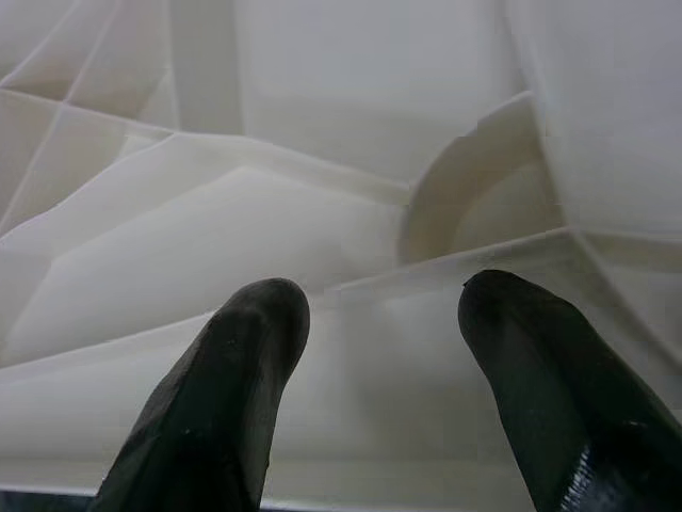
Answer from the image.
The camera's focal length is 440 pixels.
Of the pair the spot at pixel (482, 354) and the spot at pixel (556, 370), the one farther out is the spot at pixel (482, 354).
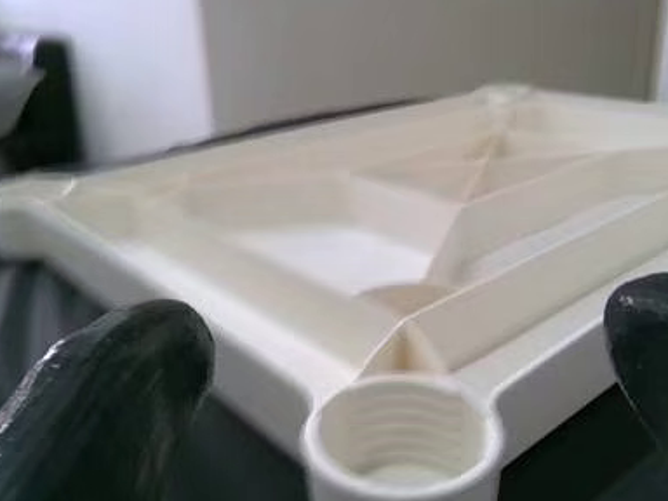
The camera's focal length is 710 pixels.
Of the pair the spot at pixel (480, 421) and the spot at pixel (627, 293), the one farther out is the spot at pixel (480, 421).
